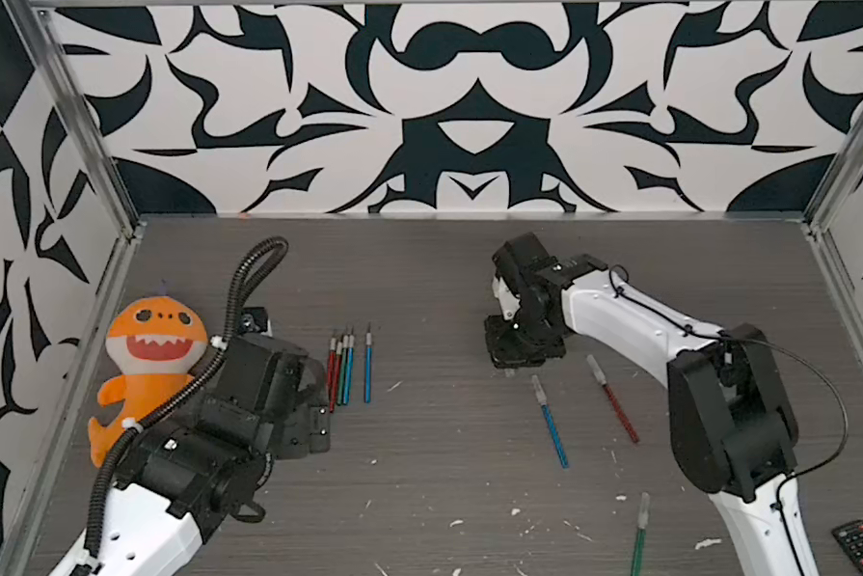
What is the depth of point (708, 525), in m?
0.674
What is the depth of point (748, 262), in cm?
120.7
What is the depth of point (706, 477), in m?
0.632
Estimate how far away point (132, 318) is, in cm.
97.9
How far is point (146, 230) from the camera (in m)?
1.228
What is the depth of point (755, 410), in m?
0.638
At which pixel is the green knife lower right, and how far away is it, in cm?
(643, 517), 90.2 cm
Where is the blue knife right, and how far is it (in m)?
(555, 437), 0.986 m
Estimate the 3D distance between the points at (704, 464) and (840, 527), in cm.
39.6
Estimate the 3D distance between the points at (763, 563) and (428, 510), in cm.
40.4
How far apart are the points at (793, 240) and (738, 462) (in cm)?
73.0
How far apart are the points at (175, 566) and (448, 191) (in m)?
0.842
